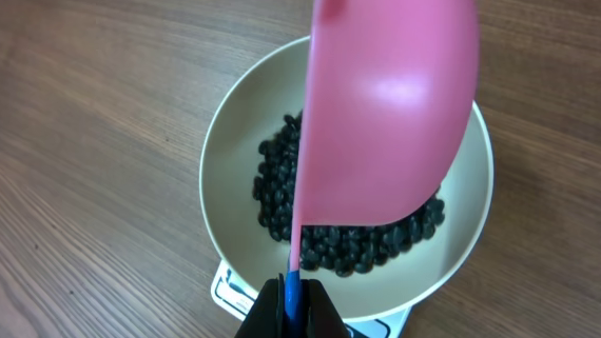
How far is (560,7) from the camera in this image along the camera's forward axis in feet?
0.873

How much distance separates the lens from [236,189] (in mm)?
242

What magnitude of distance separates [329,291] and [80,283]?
0.300 metres

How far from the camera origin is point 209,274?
319 mm

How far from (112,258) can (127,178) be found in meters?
0.086

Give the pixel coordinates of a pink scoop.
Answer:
[383,99]

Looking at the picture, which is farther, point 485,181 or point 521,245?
point 521,245

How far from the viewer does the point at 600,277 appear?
0.231 m

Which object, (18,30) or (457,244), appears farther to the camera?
(18,30)

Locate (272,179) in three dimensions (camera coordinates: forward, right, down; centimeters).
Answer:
(25.4, -2.1, 0.8)

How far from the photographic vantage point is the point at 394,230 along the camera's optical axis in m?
0.224

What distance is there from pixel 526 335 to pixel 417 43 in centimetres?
24.8

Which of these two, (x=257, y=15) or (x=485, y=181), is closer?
(x=485, y=181)

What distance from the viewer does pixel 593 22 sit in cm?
25.8

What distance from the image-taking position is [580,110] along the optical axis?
25.1cm

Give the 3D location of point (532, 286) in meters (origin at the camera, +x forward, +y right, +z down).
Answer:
(0.241, 0.164, 0.083)

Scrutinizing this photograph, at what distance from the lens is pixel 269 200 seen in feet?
0.818

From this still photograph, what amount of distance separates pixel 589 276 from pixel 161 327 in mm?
352
